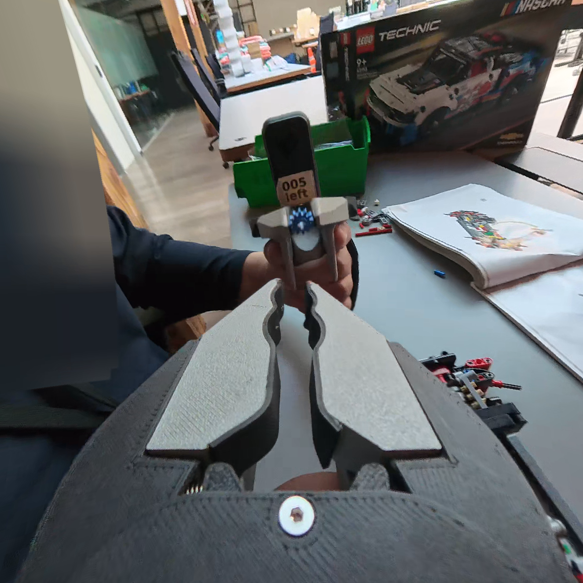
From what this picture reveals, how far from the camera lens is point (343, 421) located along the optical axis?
0.222 feet

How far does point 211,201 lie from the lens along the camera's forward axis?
2956 millimetres

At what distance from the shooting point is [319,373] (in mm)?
83

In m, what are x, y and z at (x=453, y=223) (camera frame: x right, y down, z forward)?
(0.252, -0.103, 0.468)

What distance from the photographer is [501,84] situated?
644 mm

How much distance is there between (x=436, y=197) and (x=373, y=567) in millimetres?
618

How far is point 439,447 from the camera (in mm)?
62

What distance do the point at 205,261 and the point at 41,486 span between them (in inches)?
10.31

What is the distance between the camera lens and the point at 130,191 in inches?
144.82

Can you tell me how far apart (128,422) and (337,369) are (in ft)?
0.179

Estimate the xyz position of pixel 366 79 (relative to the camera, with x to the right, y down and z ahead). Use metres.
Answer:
(0.172, -0.478, 0.715)

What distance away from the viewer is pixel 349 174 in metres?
0.628

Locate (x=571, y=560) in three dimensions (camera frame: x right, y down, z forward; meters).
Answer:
(0.172, 0.166, 0.167)

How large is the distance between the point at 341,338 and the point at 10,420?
0.217 meters

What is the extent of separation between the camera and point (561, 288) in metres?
0.346

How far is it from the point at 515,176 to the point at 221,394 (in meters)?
0.714

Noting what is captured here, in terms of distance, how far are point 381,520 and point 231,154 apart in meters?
0.925

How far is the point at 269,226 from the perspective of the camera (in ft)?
0.623
